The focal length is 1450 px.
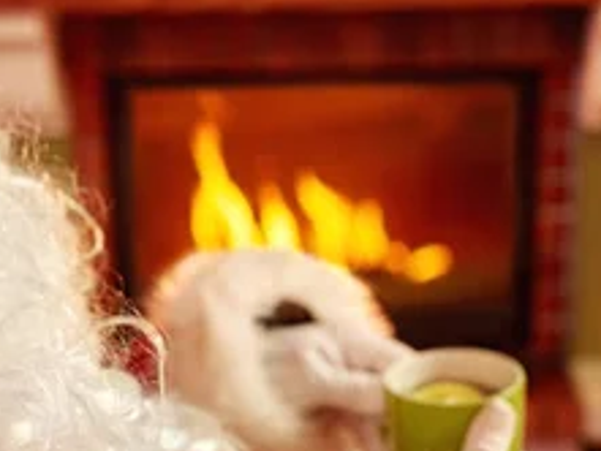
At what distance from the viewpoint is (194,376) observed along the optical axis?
127 cm

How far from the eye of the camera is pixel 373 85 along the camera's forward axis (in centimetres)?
255

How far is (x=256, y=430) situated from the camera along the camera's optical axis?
1239 millimetres

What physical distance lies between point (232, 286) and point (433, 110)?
1.39 m

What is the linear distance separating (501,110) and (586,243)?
0.27 meters

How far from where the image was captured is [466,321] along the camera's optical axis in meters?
2.66

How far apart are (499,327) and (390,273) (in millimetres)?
219

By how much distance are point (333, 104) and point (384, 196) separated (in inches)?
8.0

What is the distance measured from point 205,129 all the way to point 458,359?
4.93ft

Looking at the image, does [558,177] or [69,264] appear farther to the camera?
[558,177]

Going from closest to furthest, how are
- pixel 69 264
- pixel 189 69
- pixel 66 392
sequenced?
pixel 66 392, pixel 69 264, pixel 189 69

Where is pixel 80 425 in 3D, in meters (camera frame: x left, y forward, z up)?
(0.15, 0.97, -0.13)

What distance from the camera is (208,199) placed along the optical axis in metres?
2.62

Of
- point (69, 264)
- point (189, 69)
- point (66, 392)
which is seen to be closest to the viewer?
point (66, 392)

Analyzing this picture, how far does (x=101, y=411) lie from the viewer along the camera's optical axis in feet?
3.31

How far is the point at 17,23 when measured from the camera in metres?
2.32

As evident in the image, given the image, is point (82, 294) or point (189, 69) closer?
point (82, 294)

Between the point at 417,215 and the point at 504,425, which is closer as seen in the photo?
the point at 504,425

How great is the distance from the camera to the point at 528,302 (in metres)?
2.65

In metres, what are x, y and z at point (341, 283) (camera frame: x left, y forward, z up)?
(-0.04, 1.30, -0.05)

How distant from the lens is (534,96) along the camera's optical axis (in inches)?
99.7

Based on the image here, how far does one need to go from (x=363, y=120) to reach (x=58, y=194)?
142 cm

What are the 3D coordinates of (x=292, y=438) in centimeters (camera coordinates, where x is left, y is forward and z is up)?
(1, 125, -18)
